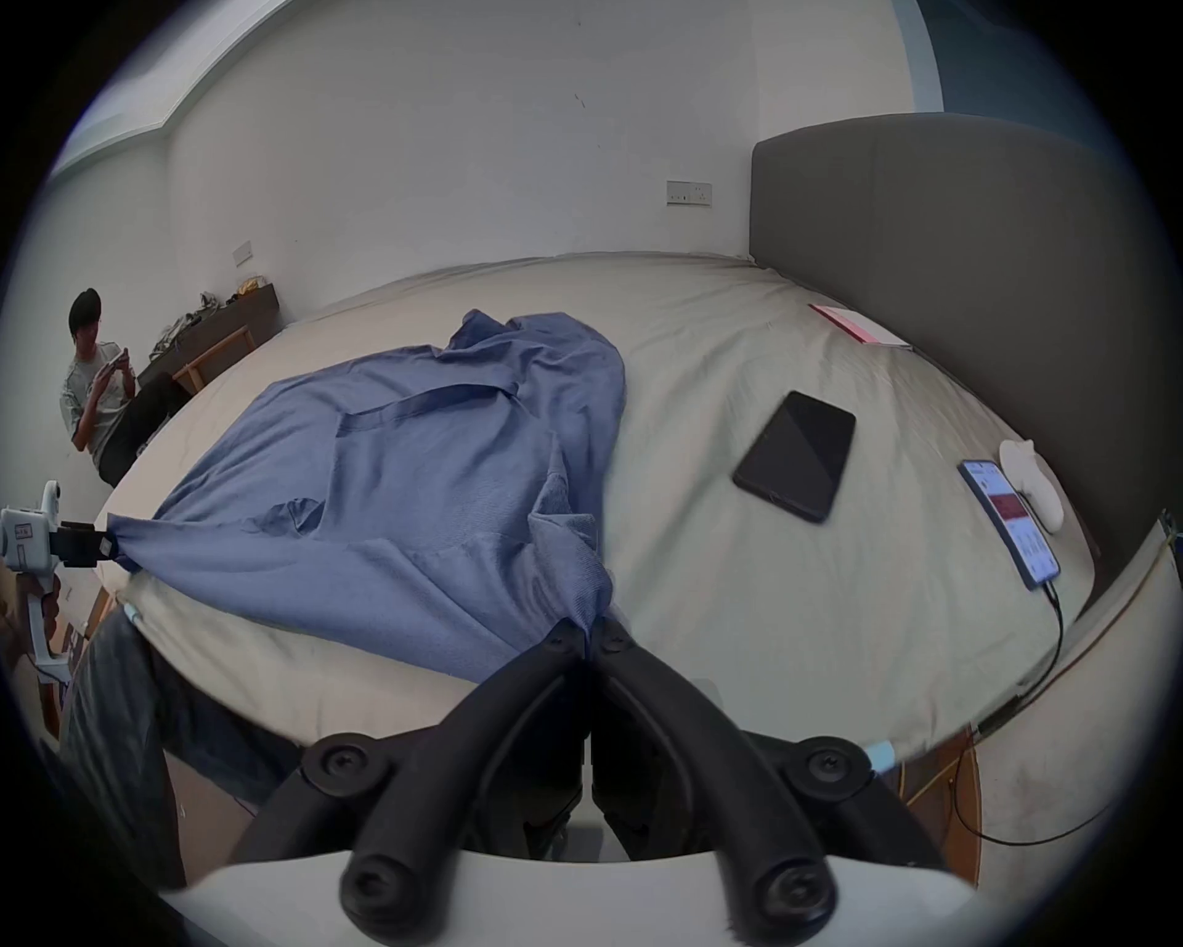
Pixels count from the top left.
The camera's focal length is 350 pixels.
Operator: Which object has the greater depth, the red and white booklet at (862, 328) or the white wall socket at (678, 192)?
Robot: the white wall socket
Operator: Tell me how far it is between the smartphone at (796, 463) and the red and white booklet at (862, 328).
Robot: 53.2 centimetres
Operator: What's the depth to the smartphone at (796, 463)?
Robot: 24.5 centimetres
